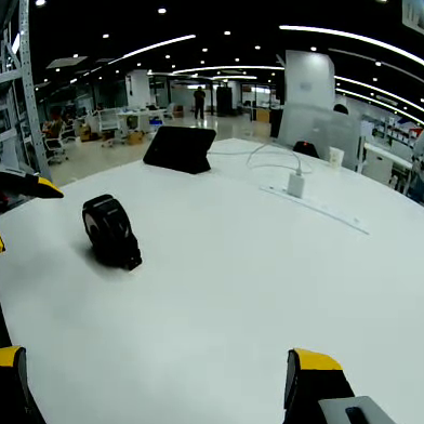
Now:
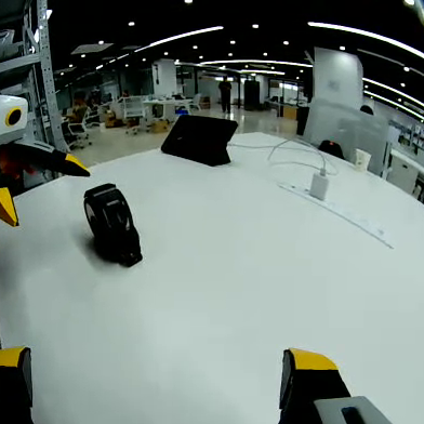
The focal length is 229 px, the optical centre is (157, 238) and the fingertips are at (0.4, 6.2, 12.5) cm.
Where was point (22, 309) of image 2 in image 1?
[26, 322]
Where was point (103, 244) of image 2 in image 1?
[103, 252]
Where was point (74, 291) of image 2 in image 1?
[77, 299]
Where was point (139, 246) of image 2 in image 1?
[138, 250]
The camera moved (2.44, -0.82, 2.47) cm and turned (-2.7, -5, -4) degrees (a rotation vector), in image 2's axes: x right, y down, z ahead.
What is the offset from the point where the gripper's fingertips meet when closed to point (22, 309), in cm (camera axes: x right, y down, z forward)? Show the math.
Match in image 1: (26, 322)
Lens distortion: too large to triangulate
Depth by eye ≈ 23.7 cm
Right of the camera ≈ -16.6 cm
Down from the camera ≈ 8.8 cm
From the fingertips = (right, down, depth) - fingertips = (-16.6, 8.8, 23.7) - (0.4, 6.2, 12.5) = (-17.0, 2.6, 11.2) cm
Between the fingers? no
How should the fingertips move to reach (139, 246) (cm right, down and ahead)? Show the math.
Match in image 1: (138, 250)
Lens distortion: small
Without the rotation = (138, 250) rotated by (2.7, 5, 4) degrees = (158, 239)
Shift in x = 158 - 139 = 19 px
Pixels from centre = 158 - 157 = 1 px
Depth = (focal length · move right - pixels from centre · move ahead) / shift = (229 · 2.44 - 1 · 2.47) / 19 = (558.76 - 2.47) / 19 = 556.29 / 19 = 29.3 cm
Right of the camera = (x - centre x) · depth / focal length = (139 - 157) · 29.3 / 229 = -2.3 cm
Down from the camera = (y - centre y) · depth / focal length = (246 - 238) · 29.3 / 229 = 1.0 cm
From the fingertips = (right, down, depth) - fingertips = (-2.3, 1.0, 29.3) - (0.4, 6.2, 12.5) = (-2.7, -5.2, 16.8) cm
Between the fingers? no
